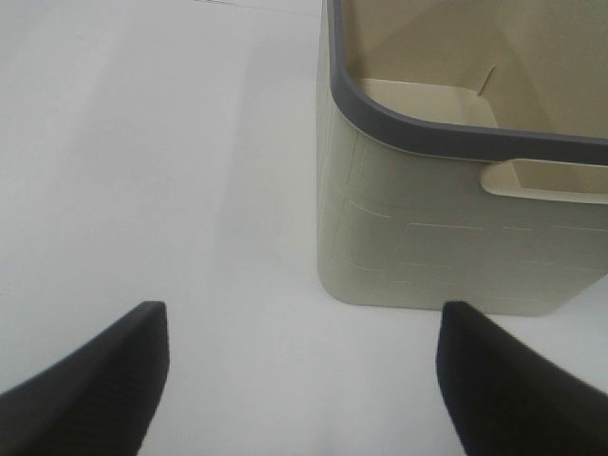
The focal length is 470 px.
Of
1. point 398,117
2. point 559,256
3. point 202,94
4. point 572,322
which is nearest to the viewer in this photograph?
point 398,117

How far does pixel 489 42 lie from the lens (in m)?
0.554

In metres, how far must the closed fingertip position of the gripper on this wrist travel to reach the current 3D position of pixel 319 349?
0.269

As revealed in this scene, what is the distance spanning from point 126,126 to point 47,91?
0.109m

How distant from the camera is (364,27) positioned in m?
0.552

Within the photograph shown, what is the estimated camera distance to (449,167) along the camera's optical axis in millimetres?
252

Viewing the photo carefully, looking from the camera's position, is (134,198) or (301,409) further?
(134,198)

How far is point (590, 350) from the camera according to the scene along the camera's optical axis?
15.68 inches

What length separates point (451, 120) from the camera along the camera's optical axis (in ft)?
1.857

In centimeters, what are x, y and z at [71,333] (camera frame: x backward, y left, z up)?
(-36.7, 17.8, -9.4)

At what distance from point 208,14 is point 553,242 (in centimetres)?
55.1

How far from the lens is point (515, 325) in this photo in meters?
0.404

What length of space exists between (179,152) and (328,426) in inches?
11.97

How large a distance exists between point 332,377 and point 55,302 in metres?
0.226

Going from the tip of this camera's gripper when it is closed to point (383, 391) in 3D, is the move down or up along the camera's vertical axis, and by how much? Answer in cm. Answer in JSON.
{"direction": "down", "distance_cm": 10.5}

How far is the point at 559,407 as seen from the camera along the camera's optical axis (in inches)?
2.89

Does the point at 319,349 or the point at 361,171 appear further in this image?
the point at 319,349

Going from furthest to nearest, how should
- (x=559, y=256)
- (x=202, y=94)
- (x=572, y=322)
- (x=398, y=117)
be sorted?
(x=202, y=94) → (x=572, y=322) → (x=559, y=256) → (x=398, y=117)

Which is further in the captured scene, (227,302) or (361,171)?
(227,302)

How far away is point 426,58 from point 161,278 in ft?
1.315

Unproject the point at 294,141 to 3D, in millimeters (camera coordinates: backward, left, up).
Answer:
(-524, 11, 78)

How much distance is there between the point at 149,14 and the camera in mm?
651

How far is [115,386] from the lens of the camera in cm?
8.9

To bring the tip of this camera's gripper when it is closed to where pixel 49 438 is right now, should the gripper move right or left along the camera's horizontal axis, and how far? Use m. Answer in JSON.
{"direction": "left", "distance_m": 0.035}

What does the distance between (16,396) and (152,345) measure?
0.107 ft

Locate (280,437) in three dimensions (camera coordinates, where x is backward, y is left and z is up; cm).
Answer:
(-33.5, 1.6, -15.8)

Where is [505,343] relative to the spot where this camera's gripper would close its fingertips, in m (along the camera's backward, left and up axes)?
(0.024, -0.040, 0.005)
